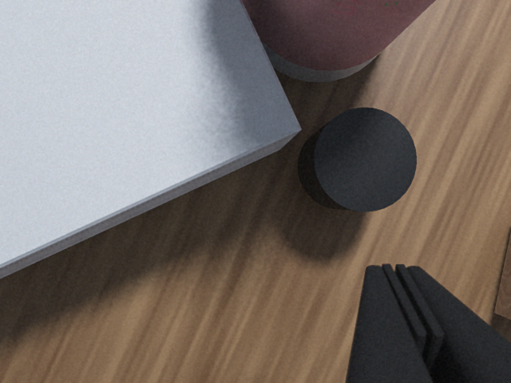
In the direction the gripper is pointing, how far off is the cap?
Along the tool axis, the cap sits beyond the tool tip by 2.2 in.

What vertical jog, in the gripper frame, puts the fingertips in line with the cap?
To line the gripper up with the cap in its own frame, it must move 0.3 in up.

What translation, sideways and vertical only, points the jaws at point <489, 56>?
Relative to where the gripper currently aims, point <489, 56> lies 2.6 in right and 1.4 in up.

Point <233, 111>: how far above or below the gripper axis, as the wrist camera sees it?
From the hand camera's perspective, point <233, 111> is offset from the gripper centerline by 1.1 in up.

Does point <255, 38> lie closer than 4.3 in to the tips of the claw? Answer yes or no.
Yes

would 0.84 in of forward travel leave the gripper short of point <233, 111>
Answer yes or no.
Yes

